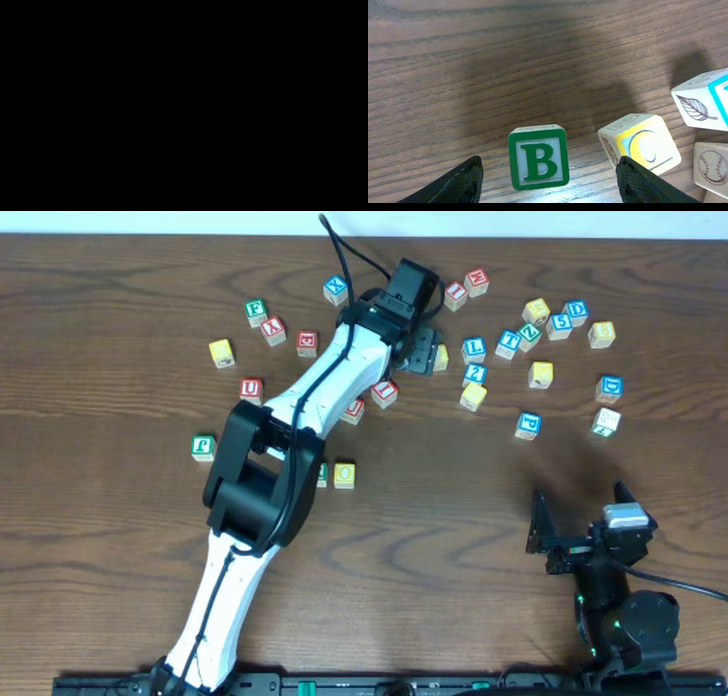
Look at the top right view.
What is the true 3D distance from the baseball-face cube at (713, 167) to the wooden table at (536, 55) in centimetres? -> Approximately 13.6cm.
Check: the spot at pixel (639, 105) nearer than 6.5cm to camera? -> No.
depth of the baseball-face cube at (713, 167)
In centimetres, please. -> Approximately 11.7cm.
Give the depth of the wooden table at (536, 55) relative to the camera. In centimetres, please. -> Approximately 12.8cm.
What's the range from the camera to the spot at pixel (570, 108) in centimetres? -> Approximately 12.8cm.
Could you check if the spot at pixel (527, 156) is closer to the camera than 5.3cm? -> No.
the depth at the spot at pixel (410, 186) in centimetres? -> Approximately 11.9cm.
